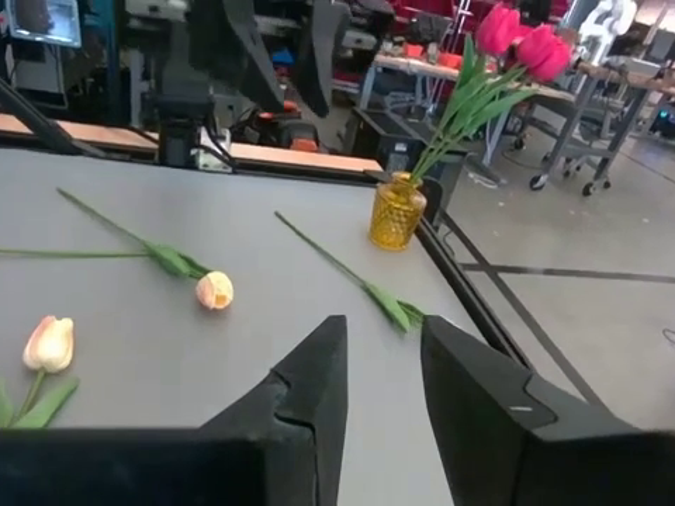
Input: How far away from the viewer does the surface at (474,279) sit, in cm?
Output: Roughly 228.2 centimetres from the viewpoint.
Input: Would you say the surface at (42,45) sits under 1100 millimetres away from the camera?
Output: No
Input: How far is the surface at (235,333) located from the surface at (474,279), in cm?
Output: Around 200.5 centimetres.
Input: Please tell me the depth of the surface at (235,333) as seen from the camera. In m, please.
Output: That's 0.442 metres.
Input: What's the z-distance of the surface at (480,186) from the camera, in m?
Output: 3.447 metres or so.
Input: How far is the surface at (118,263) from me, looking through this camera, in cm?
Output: Roughly 49.2 centimetres.
